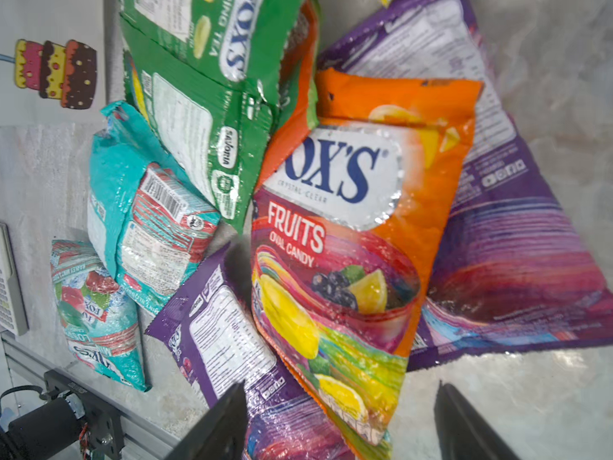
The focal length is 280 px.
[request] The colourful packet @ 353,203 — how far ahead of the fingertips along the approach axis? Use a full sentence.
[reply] The along-axis distance from the fingertips to the colourful packet @ 353,203 works out to 1.5 in.
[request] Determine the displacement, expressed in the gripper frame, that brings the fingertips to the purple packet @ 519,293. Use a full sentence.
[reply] Relative to the jaws and in their own frame, the purple packet @ 519,293 is 2.9 in right, 0.7 in up and 1.2 in forward.
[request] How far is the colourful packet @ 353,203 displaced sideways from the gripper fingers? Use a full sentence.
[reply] Measured sideways from the fingers, the position of the colourful packet @ 353,203 is 0.2 in right.
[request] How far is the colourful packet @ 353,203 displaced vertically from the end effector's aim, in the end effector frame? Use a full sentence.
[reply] The TCP, moving up or down in the tool frame to center on the colourful packet @ 353,203, needs to go 2.0 in up.
